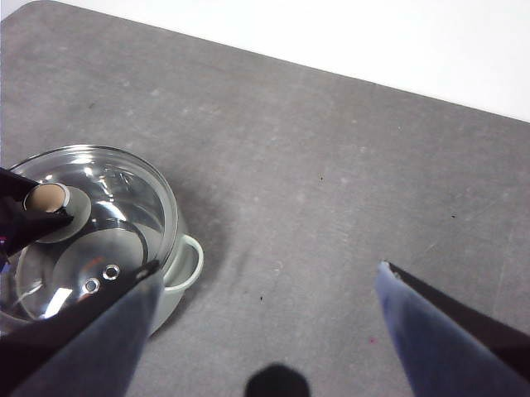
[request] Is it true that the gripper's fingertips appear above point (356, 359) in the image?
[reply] yes
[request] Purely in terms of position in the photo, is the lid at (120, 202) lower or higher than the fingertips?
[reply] higher
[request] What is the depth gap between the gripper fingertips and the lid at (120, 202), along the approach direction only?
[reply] about 0.36 metres
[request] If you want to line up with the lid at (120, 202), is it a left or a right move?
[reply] left
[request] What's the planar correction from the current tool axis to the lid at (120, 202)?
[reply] 0.21 metres to the left, 0.12 metres down
